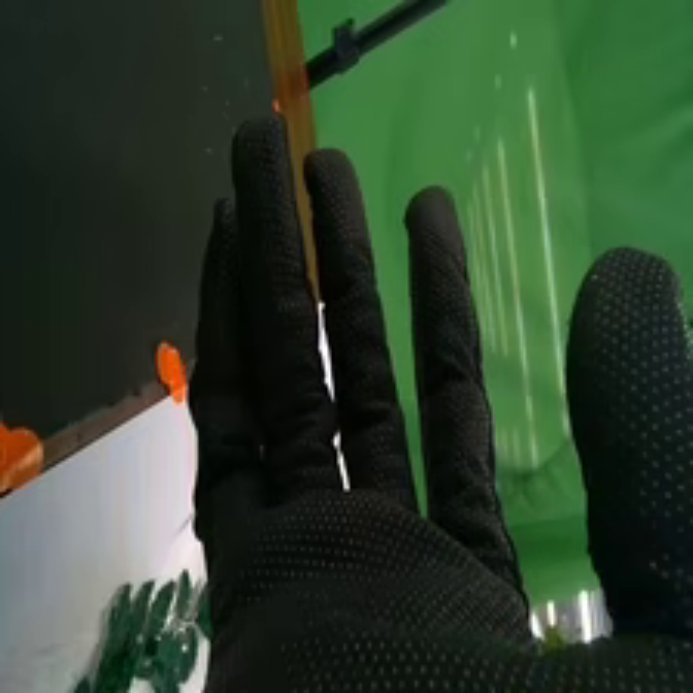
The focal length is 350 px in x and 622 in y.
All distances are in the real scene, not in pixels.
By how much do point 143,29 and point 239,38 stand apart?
11.9 cm

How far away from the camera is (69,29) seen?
0.158 metres

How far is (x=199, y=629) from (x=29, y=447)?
0.094m

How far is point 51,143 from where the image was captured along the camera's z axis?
0.474ft

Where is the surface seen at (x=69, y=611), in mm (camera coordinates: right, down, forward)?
(-107, 57, 132)

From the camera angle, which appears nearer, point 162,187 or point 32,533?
point 32,533

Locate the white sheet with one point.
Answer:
(94, 518)

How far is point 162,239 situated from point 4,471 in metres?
0.098

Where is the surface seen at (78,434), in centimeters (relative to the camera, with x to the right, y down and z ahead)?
(-11.2, 2.1, 14.3)

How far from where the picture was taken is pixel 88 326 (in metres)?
0.151

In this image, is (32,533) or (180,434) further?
(180,434)

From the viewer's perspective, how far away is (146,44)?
7.93 inches

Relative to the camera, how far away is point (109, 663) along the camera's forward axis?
142mm

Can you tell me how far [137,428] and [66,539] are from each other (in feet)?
0.131

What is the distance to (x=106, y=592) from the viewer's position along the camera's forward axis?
0.145 metres

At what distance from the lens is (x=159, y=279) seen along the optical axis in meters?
0.190

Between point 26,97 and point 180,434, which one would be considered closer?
point 26,97

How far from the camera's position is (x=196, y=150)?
0.233 meters
